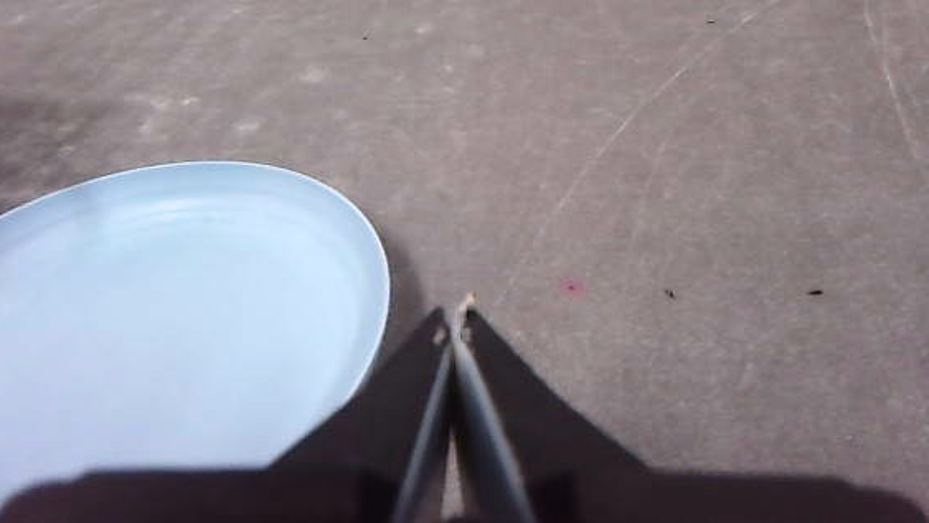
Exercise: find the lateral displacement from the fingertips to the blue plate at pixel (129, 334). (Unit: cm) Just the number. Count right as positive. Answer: -12.6
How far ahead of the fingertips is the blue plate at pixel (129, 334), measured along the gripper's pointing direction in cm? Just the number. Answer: 13.4
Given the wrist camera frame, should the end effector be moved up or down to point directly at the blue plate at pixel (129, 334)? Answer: down
